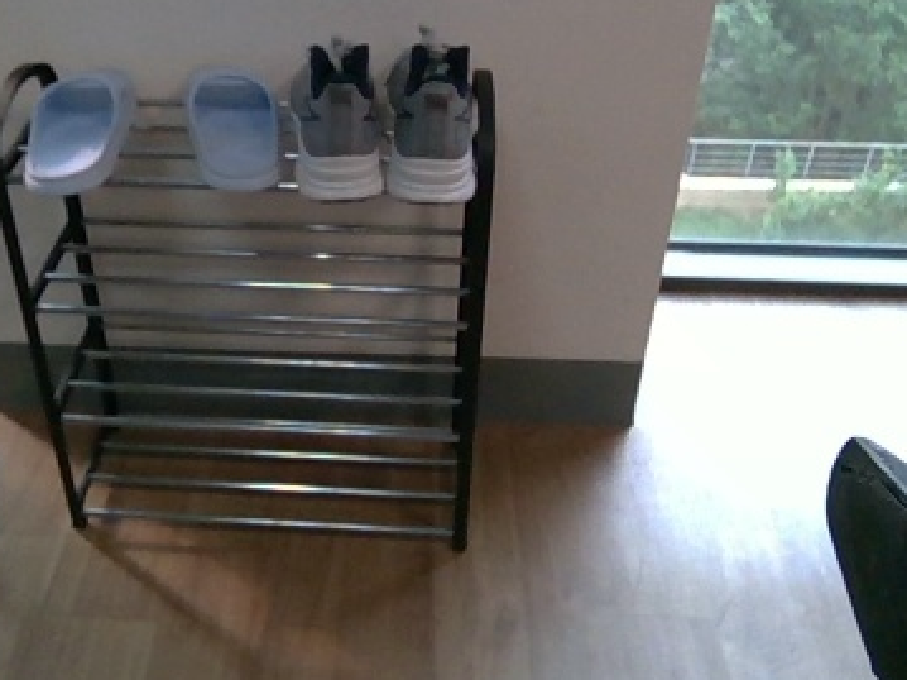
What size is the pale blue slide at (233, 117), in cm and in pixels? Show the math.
True size ≈ 12.3 cm
Opposite edges: (233, 69), (233, 188)
Size in pixels = 188 − 69 = 119 px
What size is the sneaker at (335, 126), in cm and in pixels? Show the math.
True size ≈ 14.2 cm
Opposite edges: (329, 52), (342, 198)
Size in pixels = √((342 − 329)² + (198 − 52)²) = 147 px
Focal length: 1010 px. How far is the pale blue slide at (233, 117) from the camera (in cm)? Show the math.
Distance from the camera = focal length × true size ÷ size in pixels = 1010 × 12.3 ÷ 119 = 104.4 cm
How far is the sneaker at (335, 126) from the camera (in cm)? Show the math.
Distance from the camera = focal length × true size ÷ size in pixels = 1010 × 14.2 ÷ 147 = 97.6 cm
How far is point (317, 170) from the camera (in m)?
0.975
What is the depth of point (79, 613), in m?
1.083
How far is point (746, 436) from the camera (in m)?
1.306
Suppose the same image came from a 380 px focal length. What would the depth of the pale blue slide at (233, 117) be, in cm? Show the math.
Distance from the camera = focal length × true size ÷ size in pixels = 380 × 12.3 ÷ 119 = 39.3 cm
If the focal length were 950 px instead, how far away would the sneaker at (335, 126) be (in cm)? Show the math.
Distance from the camera = focal length × true size ÷ size in pixels = 950 × 14.2 ÷ 147 = 91.8 cm
